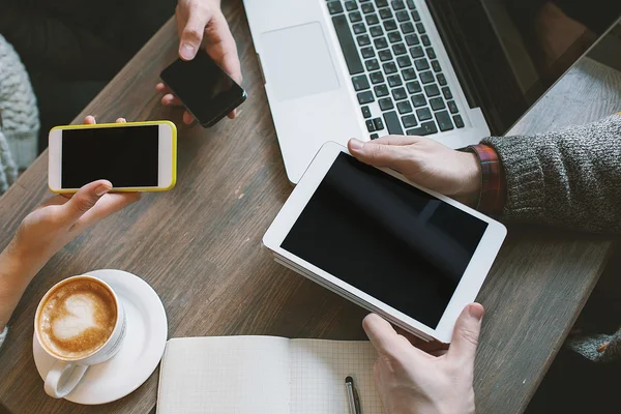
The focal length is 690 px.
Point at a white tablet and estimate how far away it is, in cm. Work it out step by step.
Pixel: (385, 242)
Edge pixels: (288, 201), (480, 284)
Apparent size = √((480 − 288)² + (284 − 201)²) = 209 px
Real size ≈ 20.6 cm
Distance from the camera = focal length × real size ÷ apparent size = 690 × 20.6 ÷ 209 = 68.0 cm
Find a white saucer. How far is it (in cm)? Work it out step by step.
Pixel: (132, 347)
Edge pixels: (85, 403), (153, 290)
Apparent size = √((153 − 85)² + (403 − 290)²) = 132 px
Real size ≈ 13.2 cm
Distance from the camera = focal length × real size ÷ apparent size = 690 × 13.2 ÷ 132 = 69.0 cm
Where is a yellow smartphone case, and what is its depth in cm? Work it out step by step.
Pixel: (123, 125)
Edge pixels: (50, 130), (176, 159)
Apparent size = √((176 − 50)² + (159 − 130)²) = 129 px
Real size ≈ 13.3 cm
Distance from the camera = focal length × real size ÷ apparent size = 690 × 13.3 ÷ 129 = 71.1 cm
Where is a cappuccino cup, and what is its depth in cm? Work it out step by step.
Pixel: (78, 329)
Edge pixels: (56, 397), (94, 277)
Apparent size = √((94 − 56)² + (397 − 277)²) = 126 px
Real size ≈ 11.9 cm
Distance from the camera = focal length × real size ÷ apparent size = 690 × 11.9 ÷ 126 = 65.2 cm
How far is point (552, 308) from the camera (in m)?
0.714
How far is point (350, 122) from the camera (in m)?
0.774
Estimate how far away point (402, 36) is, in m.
0.809
